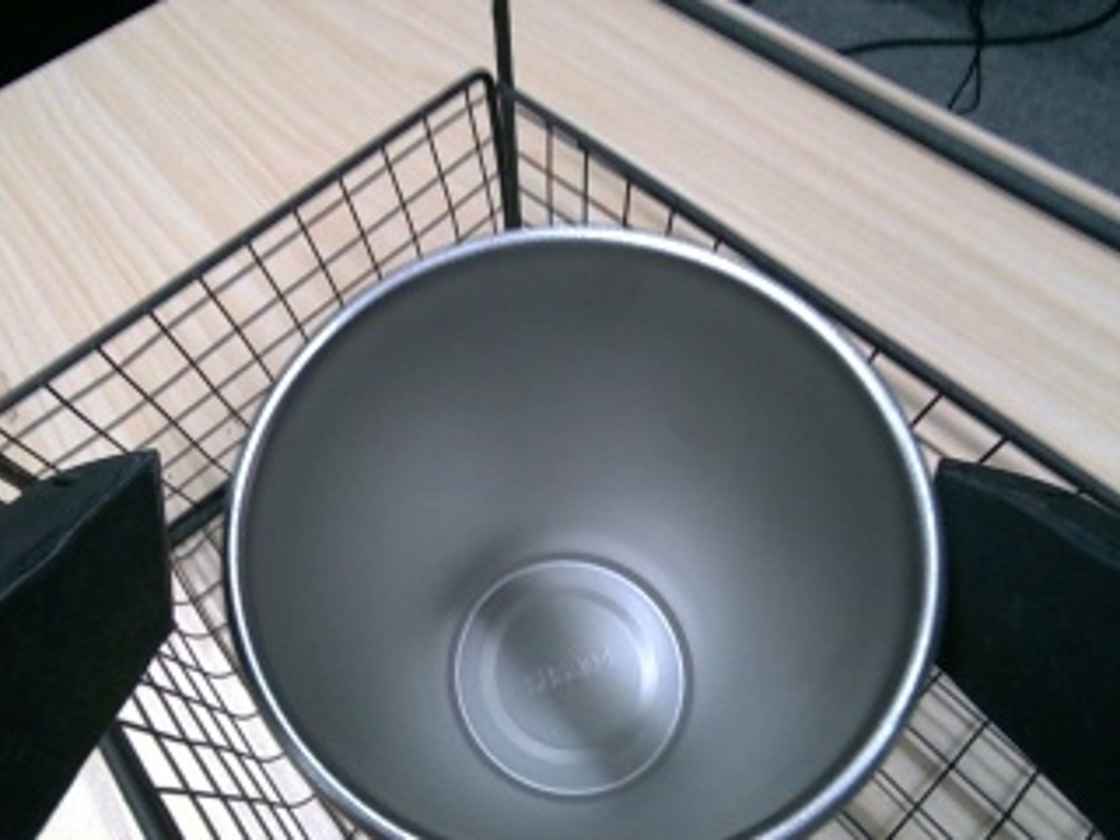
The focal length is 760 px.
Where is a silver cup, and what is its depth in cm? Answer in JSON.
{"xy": [582, 551], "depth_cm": 11.9}
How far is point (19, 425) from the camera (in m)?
0.250
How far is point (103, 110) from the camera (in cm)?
32.2
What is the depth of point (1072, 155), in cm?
106.4
